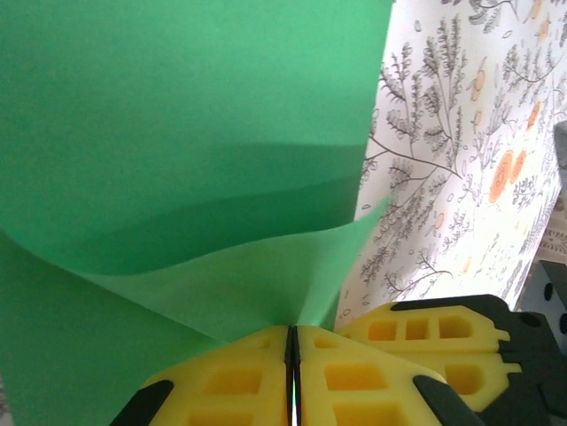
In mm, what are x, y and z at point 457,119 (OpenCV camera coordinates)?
(77, -43, 155)

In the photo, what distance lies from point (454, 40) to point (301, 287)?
0.109 m

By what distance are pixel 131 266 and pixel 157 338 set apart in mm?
20

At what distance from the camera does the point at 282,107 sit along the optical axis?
8.1 cm

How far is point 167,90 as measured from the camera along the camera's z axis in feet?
0.199

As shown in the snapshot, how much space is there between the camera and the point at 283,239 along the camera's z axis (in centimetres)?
9.3

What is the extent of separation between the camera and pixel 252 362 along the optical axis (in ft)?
0.229

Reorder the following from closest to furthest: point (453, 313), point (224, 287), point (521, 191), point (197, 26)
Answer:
1. point (197, 26)
2. point (224, 287)
3. point (453, 313)
4. point (521, 191)

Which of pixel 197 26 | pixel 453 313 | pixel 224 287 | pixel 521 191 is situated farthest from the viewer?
pixel 521 191

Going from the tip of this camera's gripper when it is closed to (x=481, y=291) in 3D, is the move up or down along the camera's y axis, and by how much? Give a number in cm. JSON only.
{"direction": "down", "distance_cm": 3.9}

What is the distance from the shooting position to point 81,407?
0.070 metres

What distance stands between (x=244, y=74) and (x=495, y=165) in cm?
20.9

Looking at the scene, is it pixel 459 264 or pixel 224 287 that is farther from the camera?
pixel 459 264

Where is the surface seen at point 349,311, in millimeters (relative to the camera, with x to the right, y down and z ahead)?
(26, 39, 140)

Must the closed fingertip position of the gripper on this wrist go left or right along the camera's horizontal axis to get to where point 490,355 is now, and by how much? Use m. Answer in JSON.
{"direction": "right", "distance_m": 0.058}

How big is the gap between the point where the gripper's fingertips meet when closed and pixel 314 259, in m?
0.025

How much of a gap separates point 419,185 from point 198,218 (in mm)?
107

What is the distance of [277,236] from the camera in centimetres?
9.3

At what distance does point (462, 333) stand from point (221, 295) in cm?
8.5

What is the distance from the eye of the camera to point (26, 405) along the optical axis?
0.202 feet

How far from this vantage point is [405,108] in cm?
12.0

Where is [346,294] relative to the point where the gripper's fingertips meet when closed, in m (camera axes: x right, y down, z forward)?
(0.022, -0.003, 0.040)

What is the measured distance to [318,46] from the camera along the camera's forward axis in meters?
0.083

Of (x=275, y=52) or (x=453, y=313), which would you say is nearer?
(x=275, y=52)

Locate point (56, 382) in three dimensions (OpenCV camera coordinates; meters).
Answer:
(-0.043, 0.032, 0.064)
